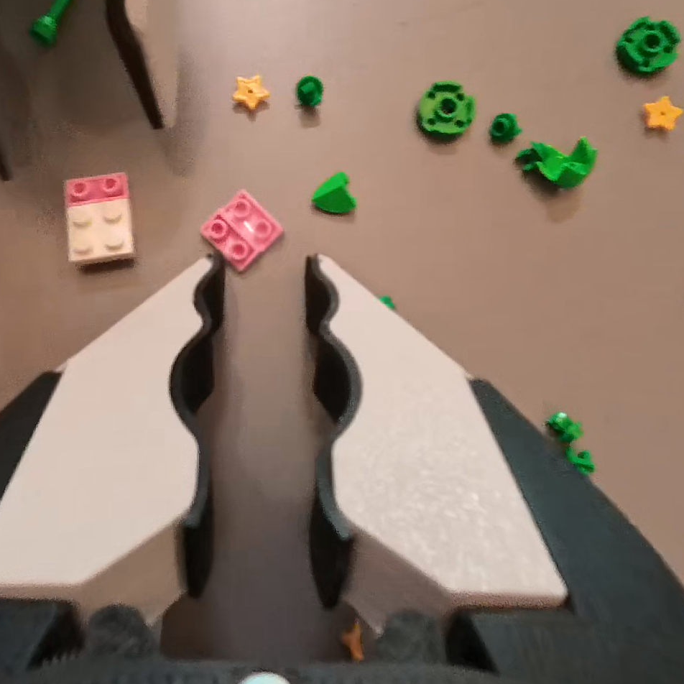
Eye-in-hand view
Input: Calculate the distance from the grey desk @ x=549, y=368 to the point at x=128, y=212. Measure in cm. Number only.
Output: 12.0
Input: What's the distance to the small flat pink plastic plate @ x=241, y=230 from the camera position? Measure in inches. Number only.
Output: 5.9
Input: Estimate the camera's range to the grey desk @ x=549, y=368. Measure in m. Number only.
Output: 0.164
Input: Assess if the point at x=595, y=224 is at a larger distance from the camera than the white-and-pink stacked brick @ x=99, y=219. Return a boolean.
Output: true
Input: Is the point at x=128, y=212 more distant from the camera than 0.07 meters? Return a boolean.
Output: true
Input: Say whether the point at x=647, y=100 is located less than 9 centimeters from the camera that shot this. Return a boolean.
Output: false
